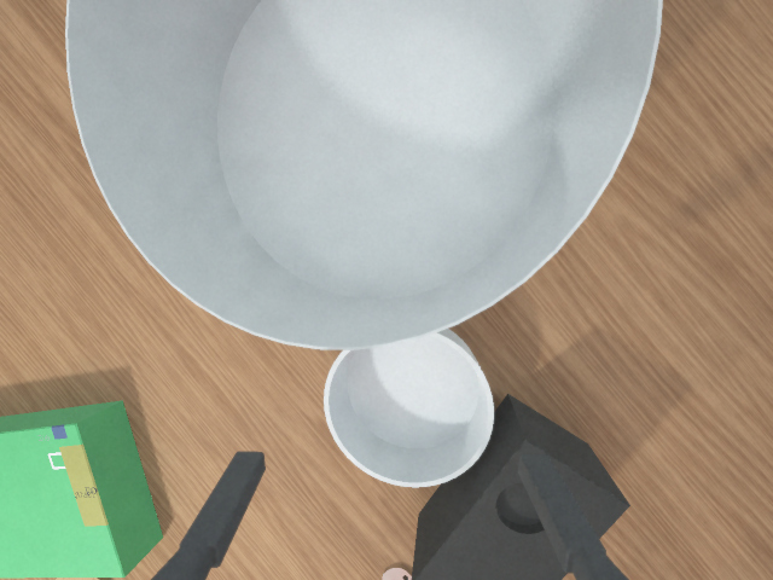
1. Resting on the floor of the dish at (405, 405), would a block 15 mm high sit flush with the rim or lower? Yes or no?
yes
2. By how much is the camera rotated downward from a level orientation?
77 degrees
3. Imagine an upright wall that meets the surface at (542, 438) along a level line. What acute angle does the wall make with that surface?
0 degrees
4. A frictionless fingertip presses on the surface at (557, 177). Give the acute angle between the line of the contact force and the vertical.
85 degrees
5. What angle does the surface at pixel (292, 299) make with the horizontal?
86 degrees
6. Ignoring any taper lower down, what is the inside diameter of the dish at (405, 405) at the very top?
85 mm
